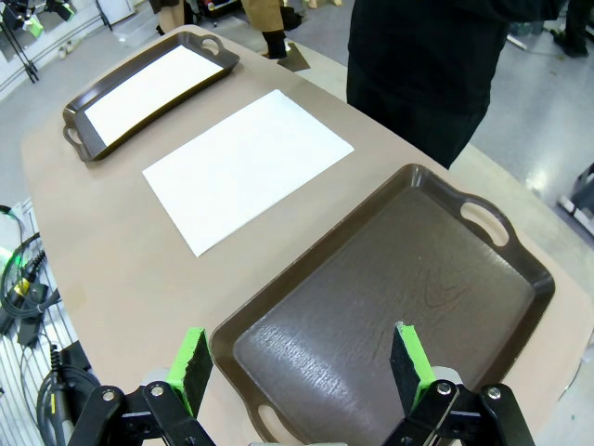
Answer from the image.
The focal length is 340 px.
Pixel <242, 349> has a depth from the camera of 15 inches.
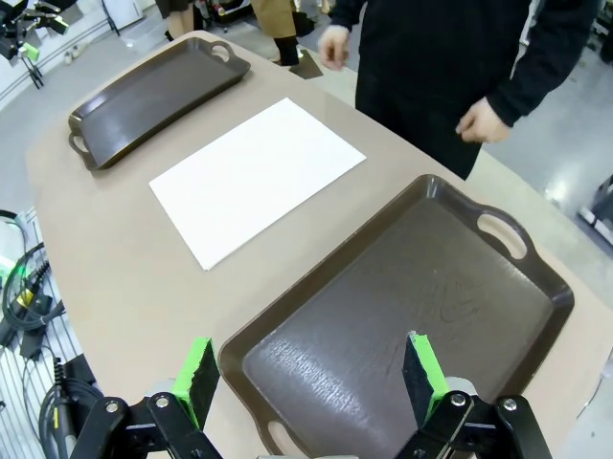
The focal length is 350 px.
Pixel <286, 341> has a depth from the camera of 16 inches.
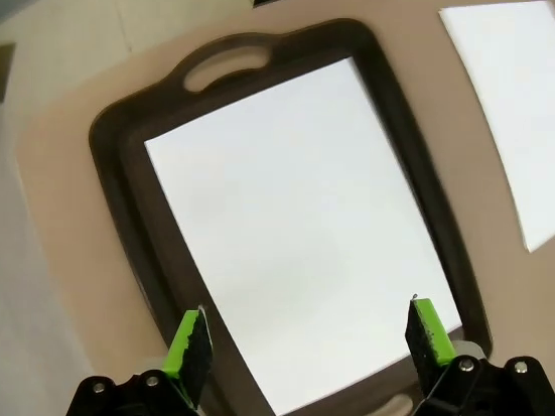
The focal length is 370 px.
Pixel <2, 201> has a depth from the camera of 45 inches.
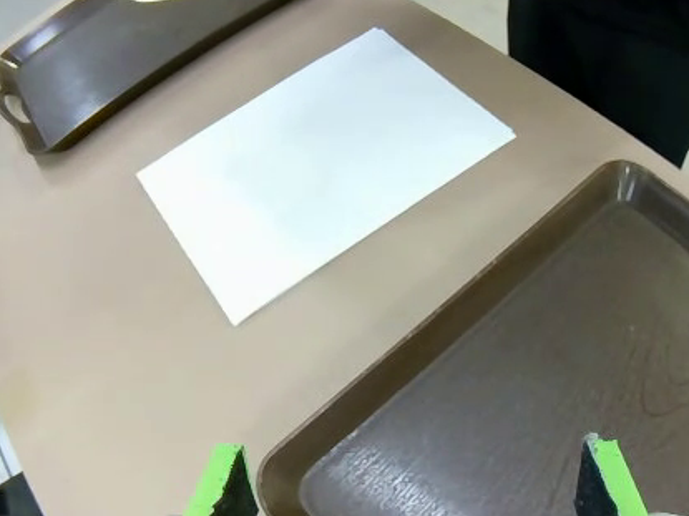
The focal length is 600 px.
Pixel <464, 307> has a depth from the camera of 16 inches.
